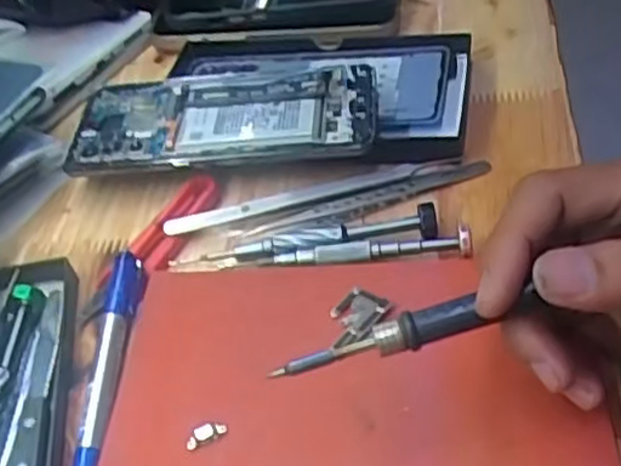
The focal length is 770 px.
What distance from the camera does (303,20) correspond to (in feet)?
1.594

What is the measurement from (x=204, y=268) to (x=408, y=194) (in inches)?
4.23

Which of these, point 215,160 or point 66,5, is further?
point 66,5

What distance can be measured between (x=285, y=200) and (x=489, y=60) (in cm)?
16.0

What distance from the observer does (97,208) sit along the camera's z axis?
0.418 meters

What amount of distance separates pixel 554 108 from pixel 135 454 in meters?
0.283

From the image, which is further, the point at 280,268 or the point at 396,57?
the point at 396,57

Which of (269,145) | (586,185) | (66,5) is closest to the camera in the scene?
(586,185)

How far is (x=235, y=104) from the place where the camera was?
42.4 centimetres

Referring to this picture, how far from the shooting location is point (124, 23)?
1.690ft

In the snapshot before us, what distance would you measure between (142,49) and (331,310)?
0.255 metres

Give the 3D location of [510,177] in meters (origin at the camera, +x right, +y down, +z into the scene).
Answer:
(0.102, -0.028, 0.395)

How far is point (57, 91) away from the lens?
1.534ft

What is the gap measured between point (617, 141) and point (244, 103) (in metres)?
1.341

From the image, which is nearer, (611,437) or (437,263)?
(611,437)

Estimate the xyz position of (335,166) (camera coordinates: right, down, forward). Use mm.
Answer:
(13, -33, 397)

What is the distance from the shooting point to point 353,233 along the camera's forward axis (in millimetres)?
363

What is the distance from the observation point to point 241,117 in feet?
1.357

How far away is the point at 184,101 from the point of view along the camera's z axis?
1.407ft

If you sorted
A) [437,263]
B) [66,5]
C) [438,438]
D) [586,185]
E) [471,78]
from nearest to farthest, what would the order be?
[586,185]
[438,438]
[437,263]
[471,78]
[66,5]

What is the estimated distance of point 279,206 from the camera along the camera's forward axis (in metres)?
0.384

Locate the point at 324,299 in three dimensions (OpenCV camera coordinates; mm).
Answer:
(6, 30, 340)

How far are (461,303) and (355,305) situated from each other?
3.39 inches
